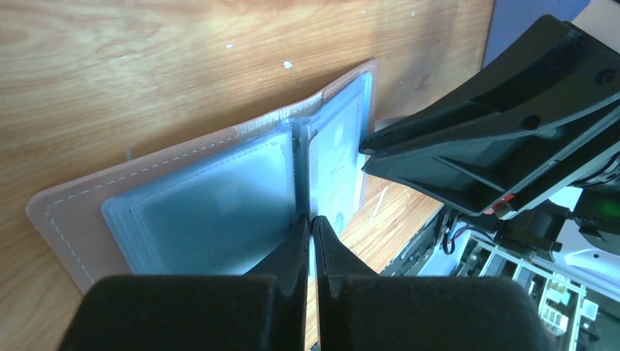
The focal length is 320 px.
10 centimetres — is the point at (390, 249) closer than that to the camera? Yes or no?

No.

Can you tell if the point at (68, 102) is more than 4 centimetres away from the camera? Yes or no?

Yes.

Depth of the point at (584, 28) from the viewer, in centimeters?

I'd say 16 centimetres.

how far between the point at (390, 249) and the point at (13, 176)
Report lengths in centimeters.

Approximately 31 centimetres.

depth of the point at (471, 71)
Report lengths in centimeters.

The camera is 32 centimetres from the point at (471, 71).

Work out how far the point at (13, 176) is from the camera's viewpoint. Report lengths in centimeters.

Estimated at 7 centimetres.

